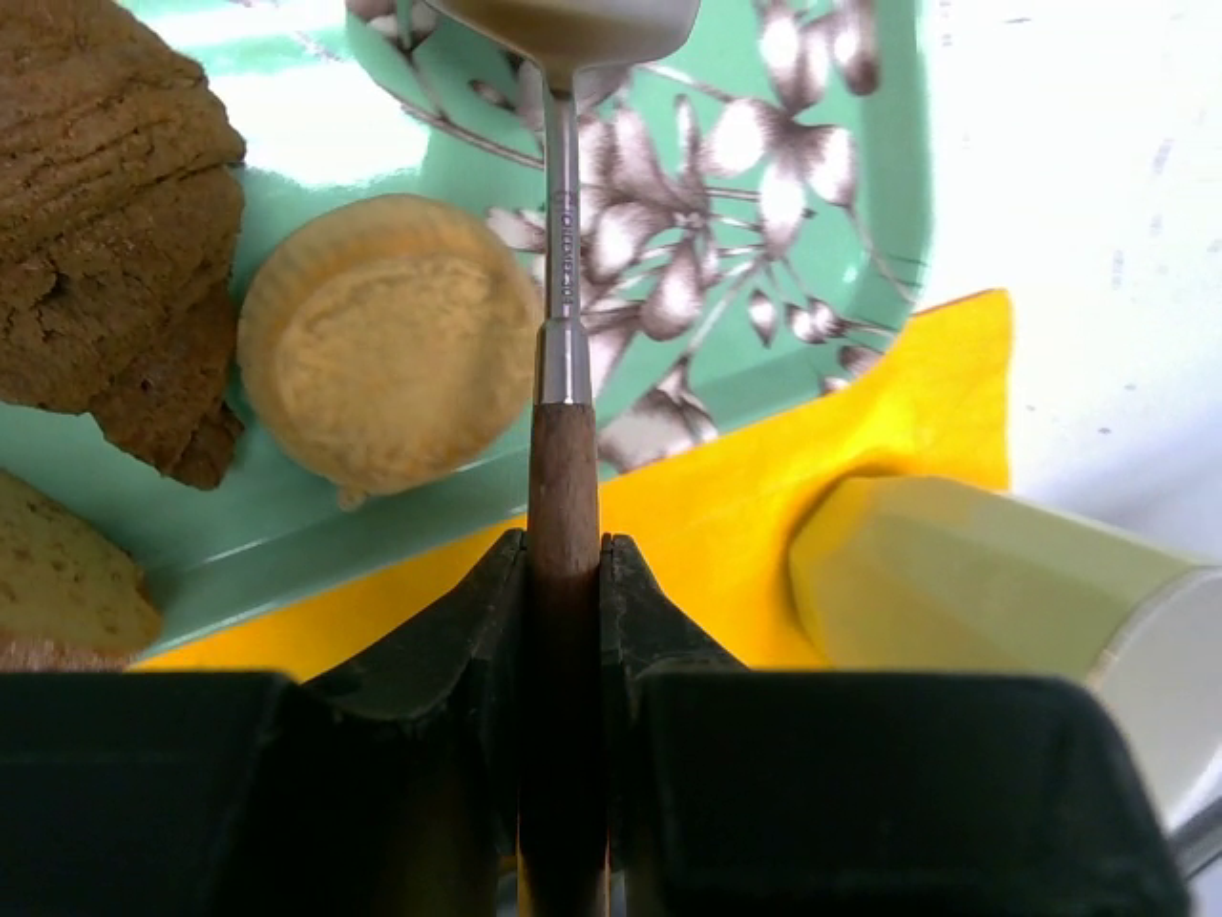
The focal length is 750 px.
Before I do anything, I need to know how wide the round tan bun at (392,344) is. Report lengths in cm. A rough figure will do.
6 cm

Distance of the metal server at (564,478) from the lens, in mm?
122 mm

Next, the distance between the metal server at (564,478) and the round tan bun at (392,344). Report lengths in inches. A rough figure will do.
2 in

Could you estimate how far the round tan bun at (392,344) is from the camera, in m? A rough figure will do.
0.15 m

